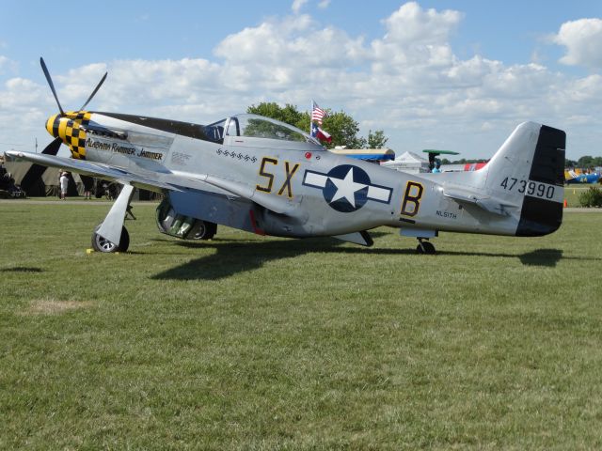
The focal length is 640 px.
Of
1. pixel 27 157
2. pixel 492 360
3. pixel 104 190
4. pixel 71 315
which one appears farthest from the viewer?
pixel 104 190

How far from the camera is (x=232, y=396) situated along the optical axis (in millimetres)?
4086

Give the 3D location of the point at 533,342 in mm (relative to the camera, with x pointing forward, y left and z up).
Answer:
(5387, -1972, -992)

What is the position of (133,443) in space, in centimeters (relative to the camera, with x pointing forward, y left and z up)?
(338, 89, -116)

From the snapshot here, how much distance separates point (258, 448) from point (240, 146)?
860 cm

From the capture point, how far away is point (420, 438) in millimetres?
3467

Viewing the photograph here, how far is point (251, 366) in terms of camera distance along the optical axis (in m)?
4.67

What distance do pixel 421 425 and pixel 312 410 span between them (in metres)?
0.66

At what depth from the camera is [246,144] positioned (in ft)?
37.7

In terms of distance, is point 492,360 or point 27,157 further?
point 27,157

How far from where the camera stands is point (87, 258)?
33.4ft

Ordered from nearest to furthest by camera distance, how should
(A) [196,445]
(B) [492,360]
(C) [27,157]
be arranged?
(A) [196,445] < (B) [492,360] < (C) [27,157]

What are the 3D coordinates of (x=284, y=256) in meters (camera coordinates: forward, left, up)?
(11.03, 0.29, -0.53)

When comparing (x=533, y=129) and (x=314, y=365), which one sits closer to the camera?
(x=314, y=365)

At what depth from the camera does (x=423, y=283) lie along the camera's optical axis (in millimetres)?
8219

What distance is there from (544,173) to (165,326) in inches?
285

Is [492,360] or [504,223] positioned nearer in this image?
[492,360]

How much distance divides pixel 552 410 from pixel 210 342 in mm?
2717

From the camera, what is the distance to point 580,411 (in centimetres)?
383

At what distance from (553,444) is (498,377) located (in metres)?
1.09

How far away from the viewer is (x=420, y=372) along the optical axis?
15.0 ft

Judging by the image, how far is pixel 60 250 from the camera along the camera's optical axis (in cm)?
1147

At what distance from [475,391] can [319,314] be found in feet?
8.00
